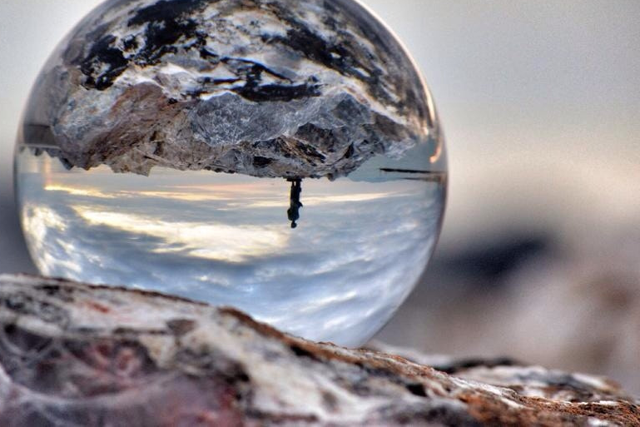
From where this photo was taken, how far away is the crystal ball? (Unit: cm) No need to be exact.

I'd say 19cm.

